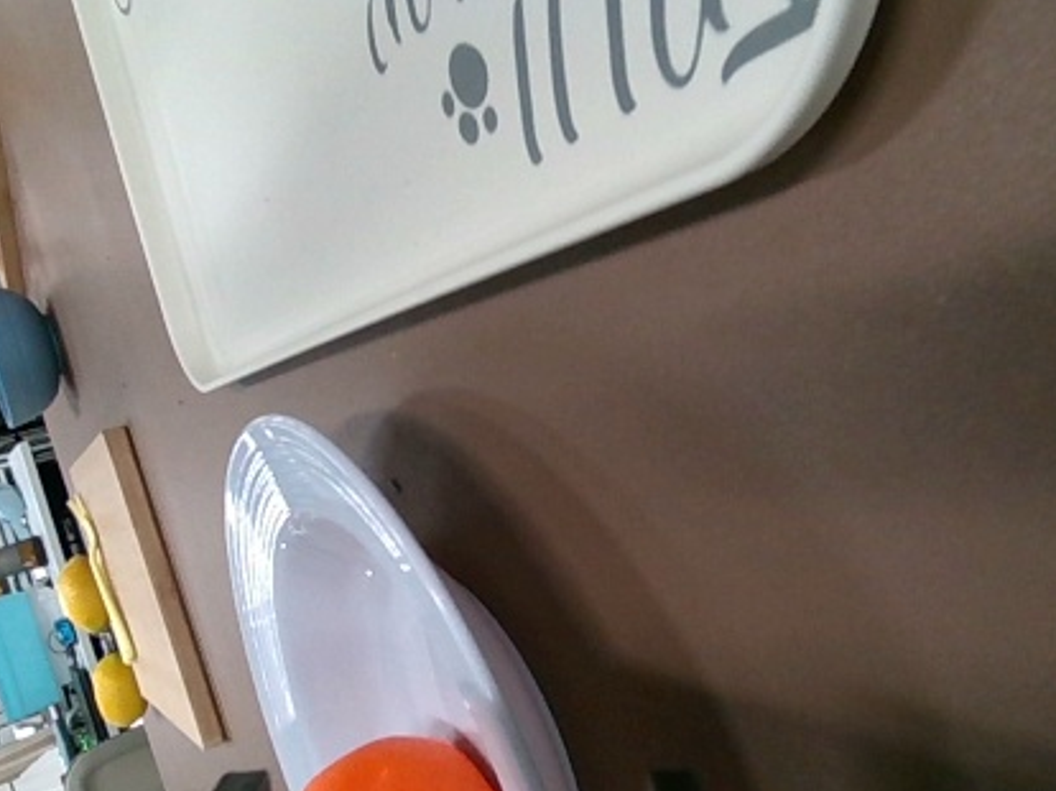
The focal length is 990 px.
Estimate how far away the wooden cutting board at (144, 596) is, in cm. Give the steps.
Actual size ~ 23.7 cm
Opposite edges: (94, 442), (191, 738)
Apparent size = sqrt((191 - 94)**2 + (738 - 442)**2) = 311 px
Distance from the camera = focal length * actual size / apparent size = 990 * 23.7 / 311 = 75.4 cm
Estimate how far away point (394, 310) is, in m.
0.240
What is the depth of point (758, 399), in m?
0.158
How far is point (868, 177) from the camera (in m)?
0.131
